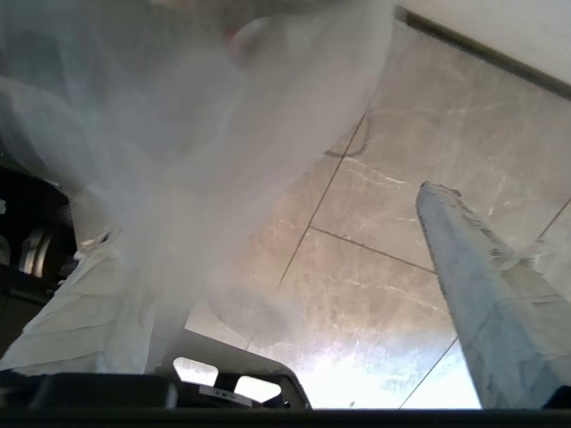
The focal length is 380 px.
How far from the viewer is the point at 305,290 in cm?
76.1

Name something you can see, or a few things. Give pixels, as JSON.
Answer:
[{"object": "trash bag", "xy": [194, 148]}]

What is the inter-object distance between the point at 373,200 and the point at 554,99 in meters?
0.317

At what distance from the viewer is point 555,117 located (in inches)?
24.94

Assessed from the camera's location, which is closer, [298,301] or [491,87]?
[491,87]

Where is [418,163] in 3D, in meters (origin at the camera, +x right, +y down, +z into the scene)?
(0.221, -0.085, 0.659)

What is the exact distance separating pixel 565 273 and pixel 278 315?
557mm

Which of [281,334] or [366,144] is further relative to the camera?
[281,334]

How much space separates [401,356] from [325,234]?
1.133ft

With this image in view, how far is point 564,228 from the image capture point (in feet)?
2.349

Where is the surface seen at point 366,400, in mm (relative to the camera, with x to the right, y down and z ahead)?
(183, 431, 893)

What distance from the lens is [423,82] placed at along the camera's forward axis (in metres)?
0.606

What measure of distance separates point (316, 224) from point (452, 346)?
0.420m

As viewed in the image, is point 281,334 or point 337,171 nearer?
point 337,171

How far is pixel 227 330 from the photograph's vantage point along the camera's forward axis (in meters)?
0.804

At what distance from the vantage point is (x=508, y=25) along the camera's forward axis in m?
0.393

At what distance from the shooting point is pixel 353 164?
2.154ft

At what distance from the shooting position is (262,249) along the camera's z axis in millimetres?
721
